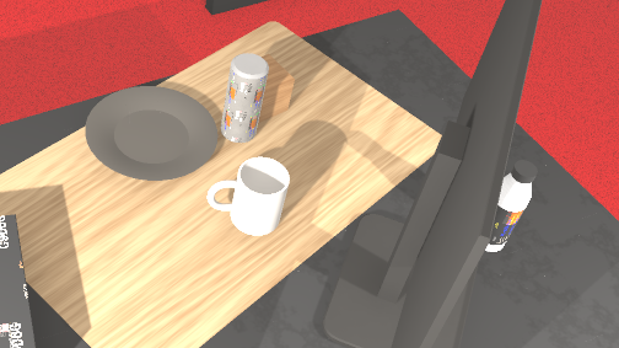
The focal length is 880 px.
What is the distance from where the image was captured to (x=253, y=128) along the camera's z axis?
1.271 meters

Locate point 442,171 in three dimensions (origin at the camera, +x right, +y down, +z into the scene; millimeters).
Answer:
(142, -3, 955)

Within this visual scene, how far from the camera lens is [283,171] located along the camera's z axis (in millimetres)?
1157

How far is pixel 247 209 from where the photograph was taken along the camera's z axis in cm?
114.1

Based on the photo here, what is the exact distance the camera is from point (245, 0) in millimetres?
2720

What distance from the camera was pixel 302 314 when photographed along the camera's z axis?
1.106 metres

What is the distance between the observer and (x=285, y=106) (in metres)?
1.340

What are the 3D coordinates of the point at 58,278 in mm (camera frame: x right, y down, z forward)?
(-312, 130, 1070)

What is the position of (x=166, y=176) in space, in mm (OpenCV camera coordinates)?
(-197, 3, 1197)

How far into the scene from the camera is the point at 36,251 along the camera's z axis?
1090mm

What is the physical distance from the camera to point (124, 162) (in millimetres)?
1203

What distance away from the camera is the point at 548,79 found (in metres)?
2.772
